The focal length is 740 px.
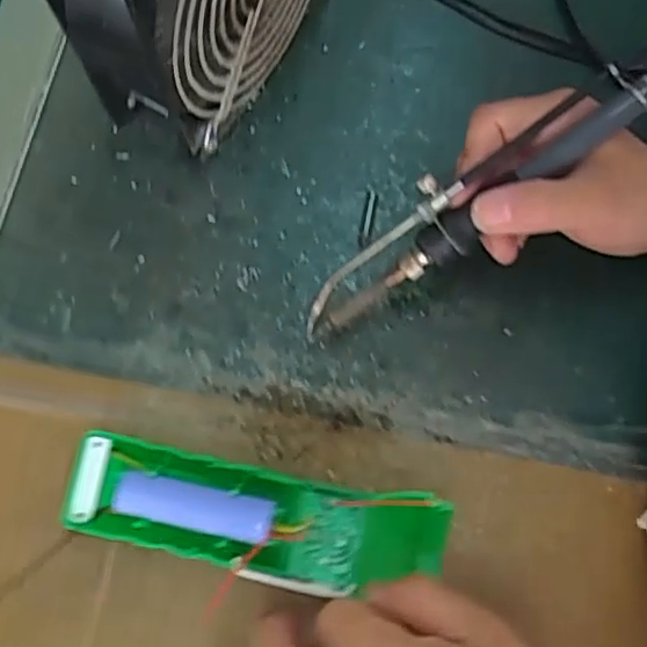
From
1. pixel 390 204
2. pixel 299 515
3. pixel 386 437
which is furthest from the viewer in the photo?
pixel 390 204

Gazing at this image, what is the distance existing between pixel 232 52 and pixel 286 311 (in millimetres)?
124

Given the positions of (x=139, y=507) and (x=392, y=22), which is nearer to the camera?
(x=139, y=507)

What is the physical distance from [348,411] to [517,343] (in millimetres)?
90

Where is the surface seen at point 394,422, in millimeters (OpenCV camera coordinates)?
(34, 47, 351)

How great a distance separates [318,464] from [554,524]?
0.360ft

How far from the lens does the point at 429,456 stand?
1.122 ft

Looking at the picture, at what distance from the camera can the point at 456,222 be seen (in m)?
0.321

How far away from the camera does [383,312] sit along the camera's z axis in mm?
369

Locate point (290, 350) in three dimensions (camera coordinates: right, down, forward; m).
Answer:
(-0.016, 0.013, 0.362)

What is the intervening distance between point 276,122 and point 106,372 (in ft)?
0.508

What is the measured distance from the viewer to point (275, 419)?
1.145ft

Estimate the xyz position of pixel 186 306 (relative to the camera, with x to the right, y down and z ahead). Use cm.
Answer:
(-6.8, -0.8, 36.8)

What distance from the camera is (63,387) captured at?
0.350 metres

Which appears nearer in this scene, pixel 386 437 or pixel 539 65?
pixel 386 437

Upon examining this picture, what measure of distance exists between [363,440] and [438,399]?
0.138 feet

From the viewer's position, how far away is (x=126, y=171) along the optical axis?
1.249ft

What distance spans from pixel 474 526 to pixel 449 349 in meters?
0.085

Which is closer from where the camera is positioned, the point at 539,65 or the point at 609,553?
the point at 609,553

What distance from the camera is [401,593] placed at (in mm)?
292

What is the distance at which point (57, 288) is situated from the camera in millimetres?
368

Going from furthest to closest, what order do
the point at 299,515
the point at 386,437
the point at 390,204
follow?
the point at 390,204
the point at 386,437
the point at 299,515

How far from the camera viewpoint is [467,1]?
1.328 feet
